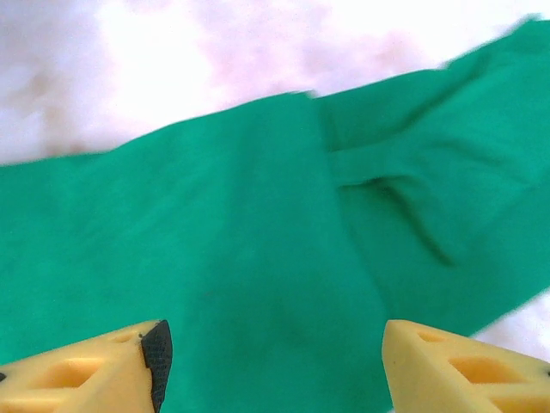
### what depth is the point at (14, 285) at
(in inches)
I'd estimate 5.1 inches.

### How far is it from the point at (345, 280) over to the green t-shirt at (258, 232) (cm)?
Close to 5.7 centimeters.

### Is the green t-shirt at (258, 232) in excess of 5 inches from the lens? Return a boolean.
true

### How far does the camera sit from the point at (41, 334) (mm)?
It's about 130 millimeters away.

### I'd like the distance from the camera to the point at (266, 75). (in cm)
Estimated at 19.8 centimeters.

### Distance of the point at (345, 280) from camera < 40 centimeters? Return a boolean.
true

